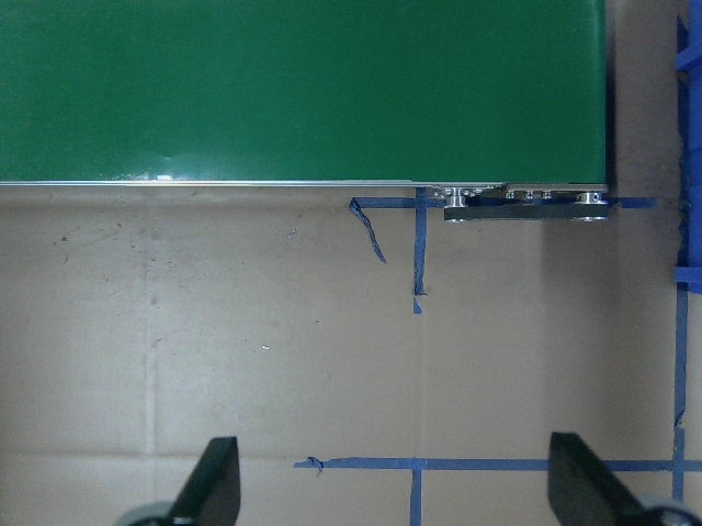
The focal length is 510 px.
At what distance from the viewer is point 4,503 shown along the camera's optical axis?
0.48 metres

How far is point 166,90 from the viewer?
15.76 inches

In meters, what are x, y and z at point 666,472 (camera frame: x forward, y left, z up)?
(0.465, -0.287, -0.193)

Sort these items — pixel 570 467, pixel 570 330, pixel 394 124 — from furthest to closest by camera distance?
1. pixel 570 330
2. pixel 394 124
3. pixel 570 467

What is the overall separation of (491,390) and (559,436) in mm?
342

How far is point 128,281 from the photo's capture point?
472 mm

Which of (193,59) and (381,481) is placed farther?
(381,481)

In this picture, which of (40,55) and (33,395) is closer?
(40,55)

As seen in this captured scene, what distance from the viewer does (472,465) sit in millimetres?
468

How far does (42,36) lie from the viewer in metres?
0.40

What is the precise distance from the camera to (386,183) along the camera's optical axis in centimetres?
39.8

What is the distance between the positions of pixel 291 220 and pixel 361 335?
0.407 feet

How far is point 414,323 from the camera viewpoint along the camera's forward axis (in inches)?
18.44

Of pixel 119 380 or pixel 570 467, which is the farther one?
pixel 119 380

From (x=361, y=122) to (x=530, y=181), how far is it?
0.454ft

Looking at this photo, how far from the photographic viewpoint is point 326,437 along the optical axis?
18.54 inches

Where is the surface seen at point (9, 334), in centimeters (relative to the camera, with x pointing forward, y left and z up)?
(47.5, 32.1, -6.7)

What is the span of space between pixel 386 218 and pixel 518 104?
146mm

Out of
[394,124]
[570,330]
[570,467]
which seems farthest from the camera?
[570,330]

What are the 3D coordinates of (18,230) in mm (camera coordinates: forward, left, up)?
(473, 312, 30)

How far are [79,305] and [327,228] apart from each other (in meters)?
0.24

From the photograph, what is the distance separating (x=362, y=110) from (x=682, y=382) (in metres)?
0.38

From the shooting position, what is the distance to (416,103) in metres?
0.40
